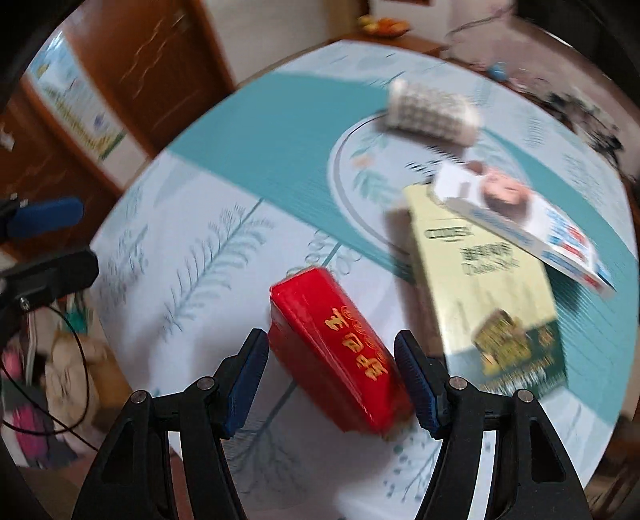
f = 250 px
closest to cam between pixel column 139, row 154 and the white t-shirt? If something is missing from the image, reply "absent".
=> absent
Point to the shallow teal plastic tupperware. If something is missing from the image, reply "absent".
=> absent
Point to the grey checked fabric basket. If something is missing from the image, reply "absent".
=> absent
